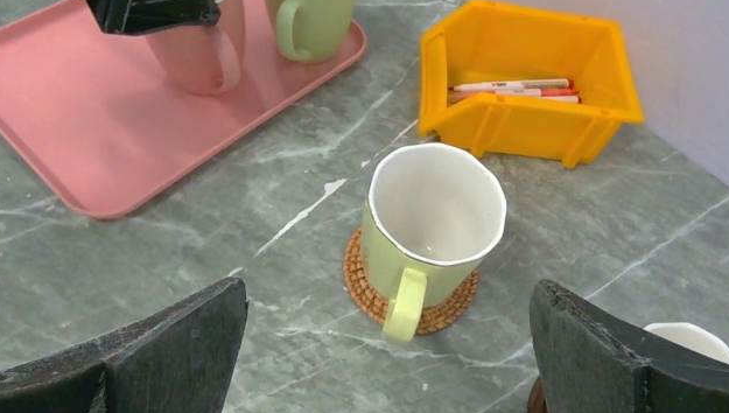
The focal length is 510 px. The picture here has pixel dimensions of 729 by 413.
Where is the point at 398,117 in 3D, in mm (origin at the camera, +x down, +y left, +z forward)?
(-83, -32, 476)

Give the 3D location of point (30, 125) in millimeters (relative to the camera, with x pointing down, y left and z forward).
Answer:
(-66, 271, 436)

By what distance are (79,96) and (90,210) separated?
116 mm

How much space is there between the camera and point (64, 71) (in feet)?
1.533

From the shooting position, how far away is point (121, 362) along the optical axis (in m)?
0.087

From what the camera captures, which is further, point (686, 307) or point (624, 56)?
point (624, 56)

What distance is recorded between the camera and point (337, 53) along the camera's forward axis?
503mm

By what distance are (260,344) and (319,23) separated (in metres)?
0.267

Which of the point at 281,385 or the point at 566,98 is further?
the point at 566,98

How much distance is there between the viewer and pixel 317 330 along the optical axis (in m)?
0.370

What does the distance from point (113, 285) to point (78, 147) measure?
0.418 ft

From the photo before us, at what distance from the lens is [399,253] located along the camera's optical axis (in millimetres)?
281

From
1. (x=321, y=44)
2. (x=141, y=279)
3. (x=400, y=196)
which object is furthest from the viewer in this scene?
(x=321, y=44)

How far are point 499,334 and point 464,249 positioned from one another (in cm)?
8.9

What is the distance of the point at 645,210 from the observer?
44.8 cm

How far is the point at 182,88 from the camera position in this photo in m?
0.458

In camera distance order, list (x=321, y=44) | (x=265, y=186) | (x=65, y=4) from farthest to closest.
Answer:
(x=65, y=4) → (x=321, y=44) → (x=265, y=186)

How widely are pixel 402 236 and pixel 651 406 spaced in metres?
0.290

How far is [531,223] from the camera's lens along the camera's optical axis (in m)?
0.431

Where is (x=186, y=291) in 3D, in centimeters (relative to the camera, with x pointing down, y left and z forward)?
(6.2, 12.9, 37.7)

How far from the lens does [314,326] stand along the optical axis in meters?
0.372

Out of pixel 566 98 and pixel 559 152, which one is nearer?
pixel 559 152

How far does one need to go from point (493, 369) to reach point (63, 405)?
0.336 metres
